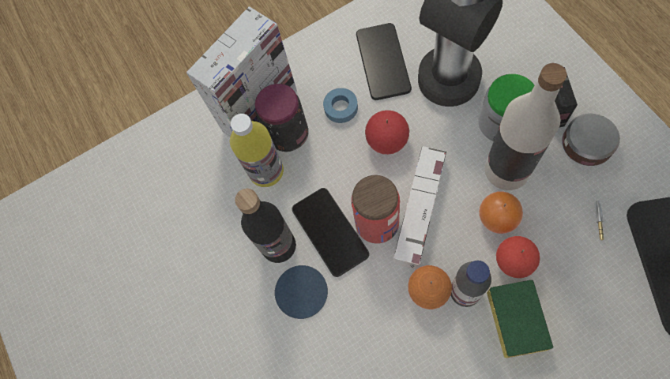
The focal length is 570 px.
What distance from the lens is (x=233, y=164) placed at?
3.364 feet

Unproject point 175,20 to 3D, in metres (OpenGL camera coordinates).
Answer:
(-0.637, 0.678, -2.289)

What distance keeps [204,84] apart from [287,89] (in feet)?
0.47

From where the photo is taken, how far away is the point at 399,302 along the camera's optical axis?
0.91 m

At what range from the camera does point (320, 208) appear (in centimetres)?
97.1

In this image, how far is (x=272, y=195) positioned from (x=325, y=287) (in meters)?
0.19

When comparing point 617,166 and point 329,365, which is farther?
point 617,166

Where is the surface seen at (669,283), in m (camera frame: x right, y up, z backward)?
(0.512, -0.143, -0.874)

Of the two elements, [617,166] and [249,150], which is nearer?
[249,150]

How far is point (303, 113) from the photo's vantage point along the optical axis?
96.3 centimetres

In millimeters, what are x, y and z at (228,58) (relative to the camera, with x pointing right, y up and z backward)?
(-160, 197, -862)

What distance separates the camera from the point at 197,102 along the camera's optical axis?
1079 mm

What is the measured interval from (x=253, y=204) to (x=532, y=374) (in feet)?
1.61

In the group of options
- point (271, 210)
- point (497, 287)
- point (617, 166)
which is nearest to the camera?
point (271, 210)

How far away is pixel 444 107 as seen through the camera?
1027mm

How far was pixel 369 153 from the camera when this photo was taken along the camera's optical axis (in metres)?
1.01

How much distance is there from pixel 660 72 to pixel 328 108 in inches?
60.72

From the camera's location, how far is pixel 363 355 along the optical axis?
2.911ft

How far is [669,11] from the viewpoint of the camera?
6.869 ft

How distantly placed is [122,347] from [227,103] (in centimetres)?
42.9

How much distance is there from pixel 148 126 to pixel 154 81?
3.973 ft

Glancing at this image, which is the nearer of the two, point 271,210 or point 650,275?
point 271,210

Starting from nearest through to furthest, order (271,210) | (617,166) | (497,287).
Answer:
(271,210) < (497,287) < (617,166)
